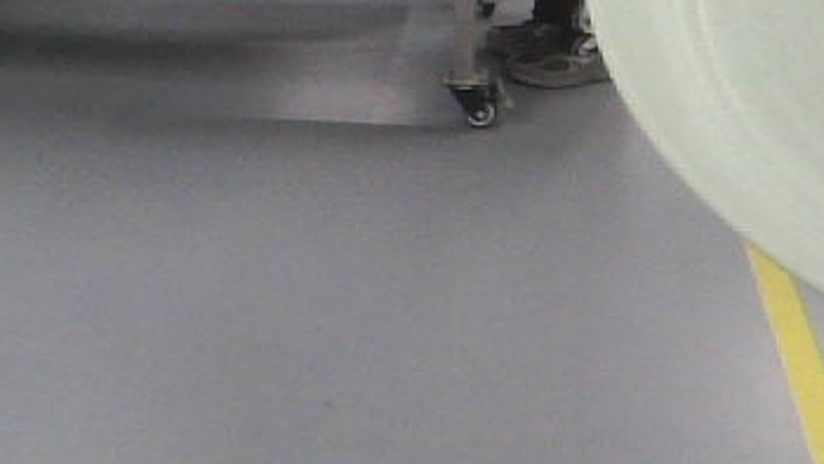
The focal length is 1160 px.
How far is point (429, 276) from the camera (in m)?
1.840
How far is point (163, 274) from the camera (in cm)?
187.3
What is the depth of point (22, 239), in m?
1.943
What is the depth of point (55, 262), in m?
1.908
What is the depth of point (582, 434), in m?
1.483
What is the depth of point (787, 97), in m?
0.252
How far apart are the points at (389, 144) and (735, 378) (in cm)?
87.8
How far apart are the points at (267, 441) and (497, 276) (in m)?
0.530
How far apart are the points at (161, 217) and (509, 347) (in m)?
0.709
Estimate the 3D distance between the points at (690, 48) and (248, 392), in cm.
138.8
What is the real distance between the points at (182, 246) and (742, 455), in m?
0.953
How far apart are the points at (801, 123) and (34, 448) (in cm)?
138.7
